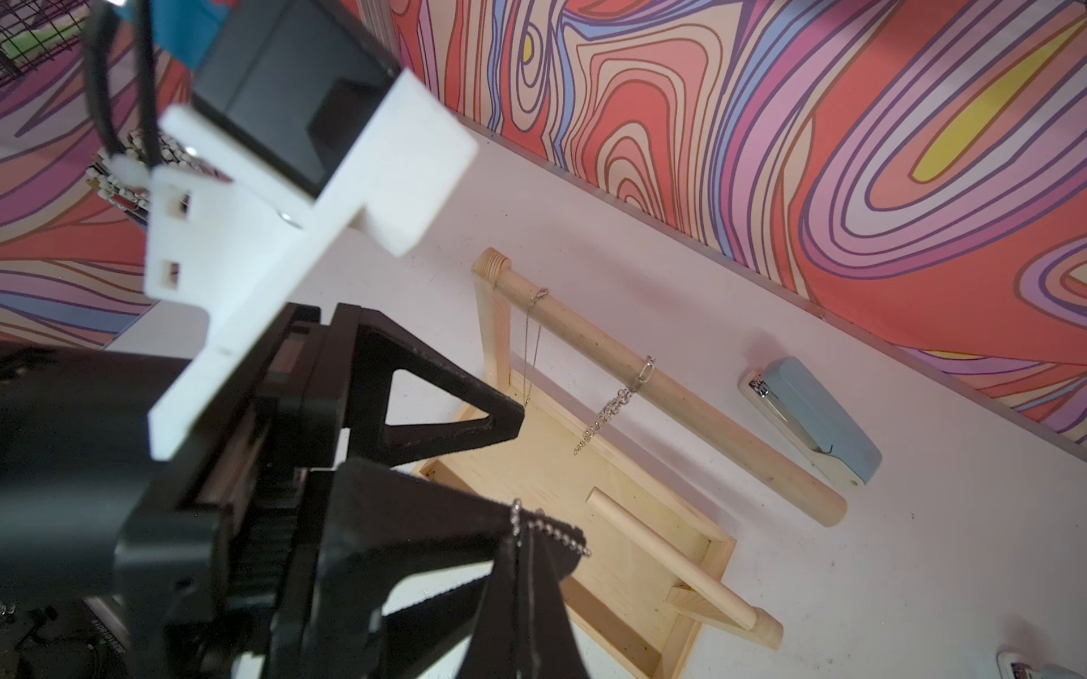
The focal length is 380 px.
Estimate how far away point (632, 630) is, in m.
0.38
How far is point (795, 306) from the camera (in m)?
0.53
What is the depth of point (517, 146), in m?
0.66
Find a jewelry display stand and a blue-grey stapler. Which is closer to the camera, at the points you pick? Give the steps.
Jewelry display stand: pixel (643, 595), depth ≈ 38.8 cm
Blue-grey stapler: pixel (783, 387), depth ≈ 42.9 cm
Compare the depths: 38.8 < 42.9
Closer to the camera: jewelry display stand
